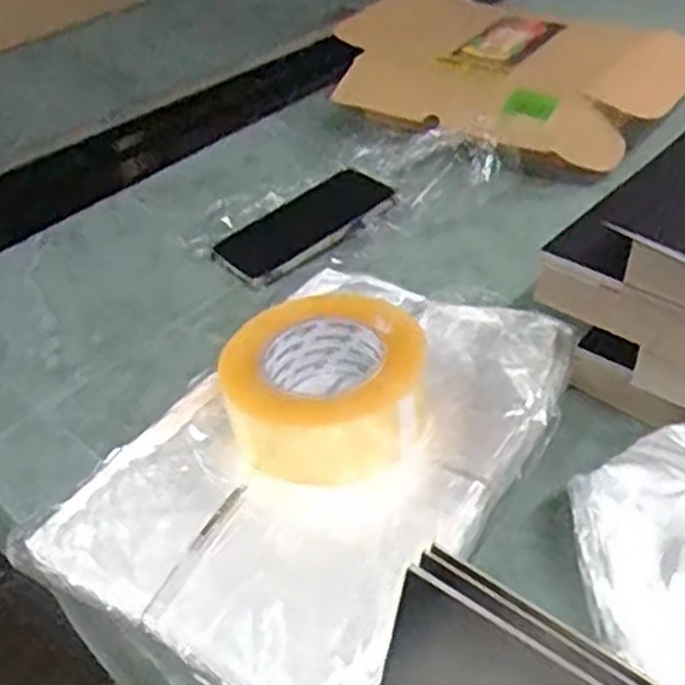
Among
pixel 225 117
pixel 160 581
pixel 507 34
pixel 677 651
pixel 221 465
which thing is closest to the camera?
pixel 677 651

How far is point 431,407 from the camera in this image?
1.848ft

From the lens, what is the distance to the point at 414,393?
564mm

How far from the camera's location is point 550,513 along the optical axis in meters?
0.52

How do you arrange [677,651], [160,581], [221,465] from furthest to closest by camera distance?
1. [221,465]
2. [160,581]
3. [677,651]

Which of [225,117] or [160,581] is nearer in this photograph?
[160,581]

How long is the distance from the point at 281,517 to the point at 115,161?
130.5cm

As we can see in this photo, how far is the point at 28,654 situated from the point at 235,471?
1.17 metres

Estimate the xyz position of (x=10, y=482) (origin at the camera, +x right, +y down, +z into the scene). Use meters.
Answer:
(-0.236, 0.099, 0.603)

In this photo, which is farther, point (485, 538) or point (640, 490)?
point (485, 538)

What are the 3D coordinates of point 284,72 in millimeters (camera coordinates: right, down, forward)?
(-109, -507, 1562)

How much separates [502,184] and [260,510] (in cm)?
40.5

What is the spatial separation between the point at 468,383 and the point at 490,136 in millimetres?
312

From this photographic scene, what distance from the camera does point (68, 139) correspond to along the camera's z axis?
1478 millimetres

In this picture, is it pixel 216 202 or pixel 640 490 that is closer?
pixel 640 490

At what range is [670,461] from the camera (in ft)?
1.55

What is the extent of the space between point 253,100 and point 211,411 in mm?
1165

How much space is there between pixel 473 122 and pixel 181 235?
0.990ft

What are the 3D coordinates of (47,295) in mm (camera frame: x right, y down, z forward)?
(-269, -43, 766)

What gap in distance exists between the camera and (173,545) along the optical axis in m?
0.50

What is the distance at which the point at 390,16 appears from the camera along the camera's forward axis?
0.96m

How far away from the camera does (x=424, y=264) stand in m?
0.74

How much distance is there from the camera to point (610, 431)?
58.0cm
